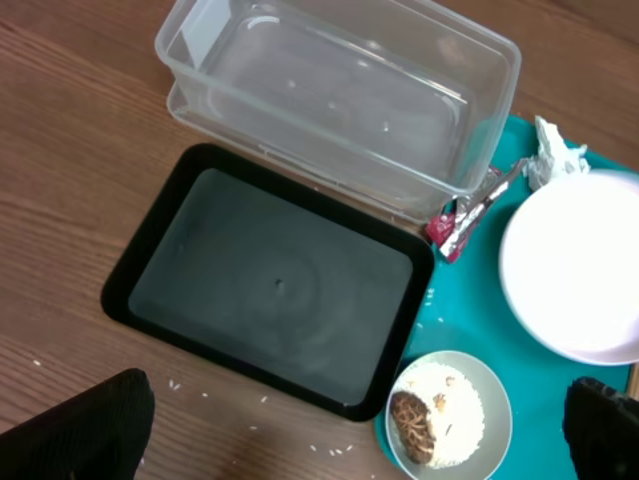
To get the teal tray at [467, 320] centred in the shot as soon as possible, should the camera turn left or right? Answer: right
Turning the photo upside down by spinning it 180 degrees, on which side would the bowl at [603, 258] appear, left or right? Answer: left
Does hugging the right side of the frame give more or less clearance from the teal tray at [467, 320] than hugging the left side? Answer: less
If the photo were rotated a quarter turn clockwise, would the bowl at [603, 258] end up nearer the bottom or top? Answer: bottom
